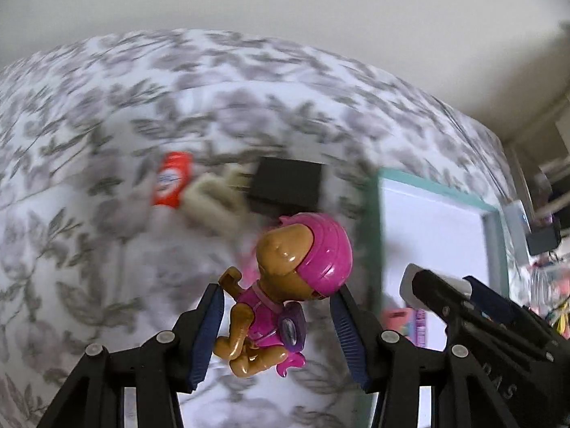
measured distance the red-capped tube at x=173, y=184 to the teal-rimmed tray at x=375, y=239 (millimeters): 179
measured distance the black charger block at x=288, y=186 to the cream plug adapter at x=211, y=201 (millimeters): 60
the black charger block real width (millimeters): 49
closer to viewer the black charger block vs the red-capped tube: black charger block
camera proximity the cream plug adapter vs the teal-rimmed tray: cream plug adapter
